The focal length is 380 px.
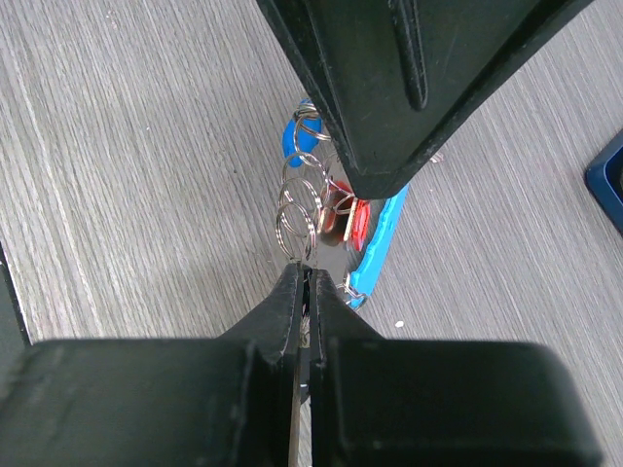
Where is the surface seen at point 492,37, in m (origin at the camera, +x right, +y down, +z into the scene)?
(0.037, -0.040, 0.078)

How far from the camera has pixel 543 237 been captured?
289 mm

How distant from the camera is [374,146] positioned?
0.344ft

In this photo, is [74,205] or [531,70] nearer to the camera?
[74,205]

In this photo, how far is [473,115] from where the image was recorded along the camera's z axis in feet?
0.955

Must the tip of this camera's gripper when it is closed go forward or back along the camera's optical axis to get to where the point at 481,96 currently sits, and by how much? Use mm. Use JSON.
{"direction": "back", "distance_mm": 62}

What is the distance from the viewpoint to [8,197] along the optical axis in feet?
0.622

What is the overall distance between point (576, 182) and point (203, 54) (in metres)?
0.303

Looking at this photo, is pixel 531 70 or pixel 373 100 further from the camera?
pixel 531 70

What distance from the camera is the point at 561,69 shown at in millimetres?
332

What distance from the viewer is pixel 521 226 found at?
284mm

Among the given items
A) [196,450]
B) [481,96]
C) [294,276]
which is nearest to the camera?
[196,450]

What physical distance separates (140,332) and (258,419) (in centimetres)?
16.9

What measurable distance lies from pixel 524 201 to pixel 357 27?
258 millimetres

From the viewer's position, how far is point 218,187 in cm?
22.2

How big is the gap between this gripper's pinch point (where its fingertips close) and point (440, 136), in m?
0.076

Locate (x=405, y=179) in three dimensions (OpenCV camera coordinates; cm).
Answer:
(2.7, -1.6, 11.3)

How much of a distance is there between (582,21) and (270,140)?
33.4 cm

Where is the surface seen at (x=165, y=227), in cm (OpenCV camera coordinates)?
(-8.1, -0.3, 20.9)

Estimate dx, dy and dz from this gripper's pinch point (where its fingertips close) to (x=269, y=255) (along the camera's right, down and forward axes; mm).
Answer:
(-23, -5, 74)

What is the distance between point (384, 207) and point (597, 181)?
0.646 feet

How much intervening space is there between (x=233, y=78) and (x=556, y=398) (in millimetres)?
245

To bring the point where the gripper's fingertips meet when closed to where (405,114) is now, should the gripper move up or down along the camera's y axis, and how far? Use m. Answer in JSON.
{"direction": "up", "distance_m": 0.048}

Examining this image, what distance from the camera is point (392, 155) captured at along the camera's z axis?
10.6 centimetres

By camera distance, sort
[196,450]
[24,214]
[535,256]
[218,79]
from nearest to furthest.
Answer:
[196,450] → [24,214] → [218,79] → [535,256]

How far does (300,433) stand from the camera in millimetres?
207

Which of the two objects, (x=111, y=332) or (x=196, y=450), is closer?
(x=196, y=450)
